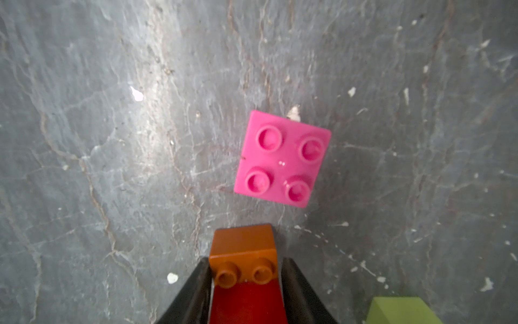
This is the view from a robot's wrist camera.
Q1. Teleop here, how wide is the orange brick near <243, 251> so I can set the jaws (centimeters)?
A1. About 3.1 cm.

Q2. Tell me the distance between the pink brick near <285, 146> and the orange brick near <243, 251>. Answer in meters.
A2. I get 0.049 m.

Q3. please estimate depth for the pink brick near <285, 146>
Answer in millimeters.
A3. 70 mm or so.

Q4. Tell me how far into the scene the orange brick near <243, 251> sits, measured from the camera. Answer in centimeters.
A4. Approximately 8.3 cm.

